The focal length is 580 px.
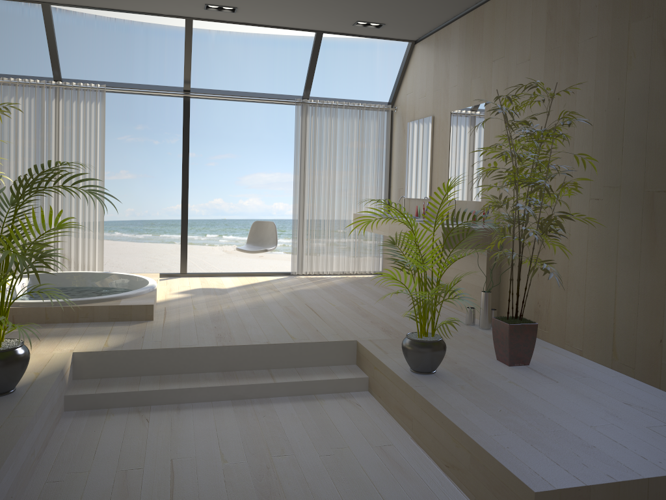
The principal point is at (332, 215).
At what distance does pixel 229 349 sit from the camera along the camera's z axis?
3789 mm

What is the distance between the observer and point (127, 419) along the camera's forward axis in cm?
320

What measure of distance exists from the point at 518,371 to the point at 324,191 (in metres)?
3.86

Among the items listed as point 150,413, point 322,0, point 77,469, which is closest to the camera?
point 77,469

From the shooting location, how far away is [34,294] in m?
5.22

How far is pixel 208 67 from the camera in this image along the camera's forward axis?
54.2 ft

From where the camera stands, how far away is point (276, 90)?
16872mm

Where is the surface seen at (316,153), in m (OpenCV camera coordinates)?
(-0.20, -0.73, 6.81)

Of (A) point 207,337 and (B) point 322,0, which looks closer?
(A) point 207,337

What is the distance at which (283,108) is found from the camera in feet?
55.5

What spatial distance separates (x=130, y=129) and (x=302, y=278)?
1104 centimetres

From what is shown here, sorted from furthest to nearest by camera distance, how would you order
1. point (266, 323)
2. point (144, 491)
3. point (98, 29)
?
point (98, 29), point (266, 323), point (144, 491)

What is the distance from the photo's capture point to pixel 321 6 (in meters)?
5.37

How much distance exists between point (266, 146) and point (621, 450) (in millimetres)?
15156

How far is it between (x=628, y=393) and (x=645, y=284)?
0.62 m

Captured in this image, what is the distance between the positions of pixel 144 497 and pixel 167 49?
15445mm

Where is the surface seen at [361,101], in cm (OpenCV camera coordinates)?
(36, -141, 710)

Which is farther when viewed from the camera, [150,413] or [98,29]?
[98,29]

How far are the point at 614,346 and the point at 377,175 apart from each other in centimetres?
393

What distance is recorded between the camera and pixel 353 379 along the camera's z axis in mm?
3739

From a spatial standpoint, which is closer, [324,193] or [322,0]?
[322,0]

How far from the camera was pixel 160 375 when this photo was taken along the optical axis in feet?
12.0

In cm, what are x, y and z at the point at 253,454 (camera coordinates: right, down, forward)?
(-39, 117, 282)
